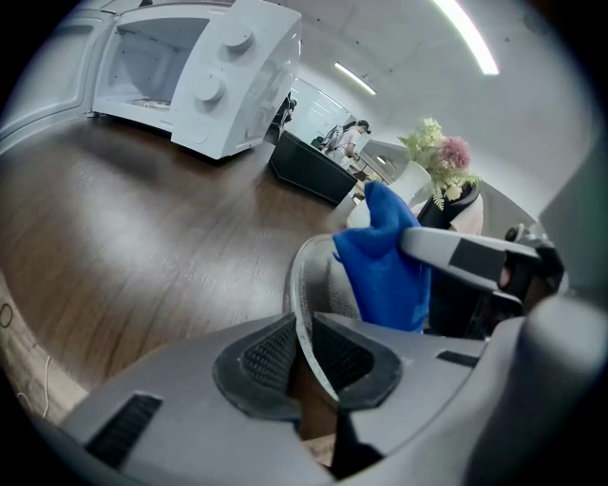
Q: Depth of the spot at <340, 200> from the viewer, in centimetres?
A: 40.3 centimetres
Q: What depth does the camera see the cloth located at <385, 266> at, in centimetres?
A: 10.8 centimetres
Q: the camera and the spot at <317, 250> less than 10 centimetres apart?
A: nope
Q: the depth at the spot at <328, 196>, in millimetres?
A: 374 millimetres
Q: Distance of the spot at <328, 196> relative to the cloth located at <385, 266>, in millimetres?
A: 303 millimetres
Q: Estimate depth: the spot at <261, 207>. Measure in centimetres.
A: 19.8 centimetres
